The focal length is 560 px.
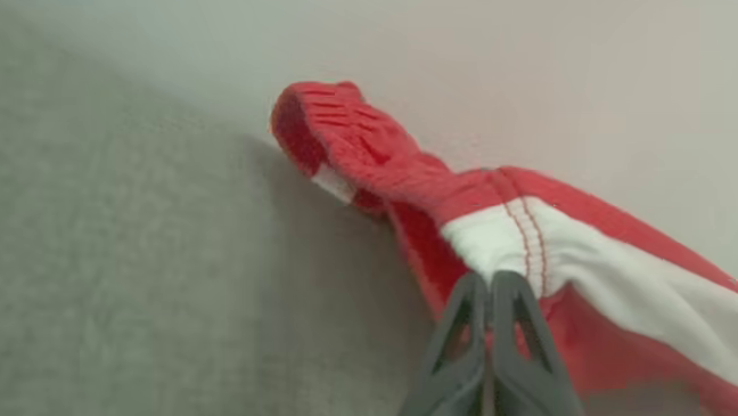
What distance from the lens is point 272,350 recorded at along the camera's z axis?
12.6 cm

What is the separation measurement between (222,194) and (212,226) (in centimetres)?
1.4

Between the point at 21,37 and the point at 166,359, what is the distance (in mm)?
92

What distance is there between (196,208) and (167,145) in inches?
0.87

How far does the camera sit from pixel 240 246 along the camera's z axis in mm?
145

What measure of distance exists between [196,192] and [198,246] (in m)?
0.02

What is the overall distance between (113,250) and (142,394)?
3.3 centimetres

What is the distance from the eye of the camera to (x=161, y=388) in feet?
0.34

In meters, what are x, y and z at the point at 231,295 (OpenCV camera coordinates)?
(-0.030, 0.020, 0.131)

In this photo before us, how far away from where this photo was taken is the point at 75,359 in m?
0.10

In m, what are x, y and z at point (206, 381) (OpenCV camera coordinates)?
(-0.031, 0.034, 0.111)

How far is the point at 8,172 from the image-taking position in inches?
4.75

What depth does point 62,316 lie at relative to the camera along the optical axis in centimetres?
10.5

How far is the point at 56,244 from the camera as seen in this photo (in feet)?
0.38

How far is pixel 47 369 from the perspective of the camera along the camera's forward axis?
9.6cm

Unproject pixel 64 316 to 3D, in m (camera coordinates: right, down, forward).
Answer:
(-0.052, 0.019, 0.105)

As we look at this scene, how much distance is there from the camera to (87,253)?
0.385 ft
